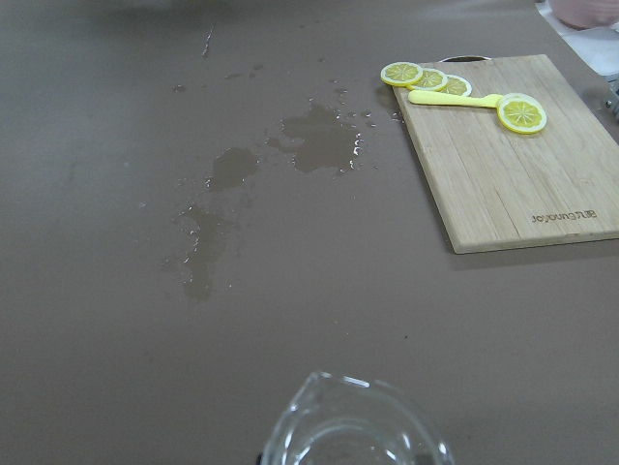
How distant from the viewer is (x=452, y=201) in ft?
1.585

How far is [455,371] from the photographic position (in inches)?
15.05

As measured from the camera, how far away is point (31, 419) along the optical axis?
36.0 cm

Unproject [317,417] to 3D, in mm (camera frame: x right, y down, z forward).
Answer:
(6, 147, 355)

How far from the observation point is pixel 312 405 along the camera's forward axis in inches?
14.28

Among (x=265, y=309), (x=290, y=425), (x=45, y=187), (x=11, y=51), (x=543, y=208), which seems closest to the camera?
(x=290, y=425)

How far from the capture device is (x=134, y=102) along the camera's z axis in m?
0.627

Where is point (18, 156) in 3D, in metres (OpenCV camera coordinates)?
(-0.365, -0.093, 0.558)

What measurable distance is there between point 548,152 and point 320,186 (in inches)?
10.77

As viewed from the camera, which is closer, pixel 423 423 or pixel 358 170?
pixel 423 423

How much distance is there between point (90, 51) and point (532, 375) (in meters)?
0.755

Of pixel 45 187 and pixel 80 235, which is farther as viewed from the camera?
pixel 45 187

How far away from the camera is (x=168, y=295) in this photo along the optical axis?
16.97 inches

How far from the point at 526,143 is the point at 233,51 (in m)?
0.456

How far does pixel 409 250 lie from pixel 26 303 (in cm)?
37.9

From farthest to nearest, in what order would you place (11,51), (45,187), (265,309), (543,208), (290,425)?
1. (11,51)
2. (45,187)
3. (543,208)
4. (265,309)
5. (290,425)

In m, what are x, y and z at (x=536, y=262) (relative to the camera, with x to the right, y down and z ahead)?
(0.228, 0.031, 0.452)

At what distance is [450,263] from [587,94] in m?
0.374

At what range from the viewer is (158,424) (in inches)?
14.05

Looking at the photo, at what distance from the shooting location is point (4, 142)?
0.574m

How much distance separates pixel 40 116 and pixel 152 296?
14.02 inches

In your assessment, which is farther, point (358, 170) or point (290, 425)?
point (358, 170)

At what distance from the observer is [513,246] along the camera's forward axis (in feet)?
1.492
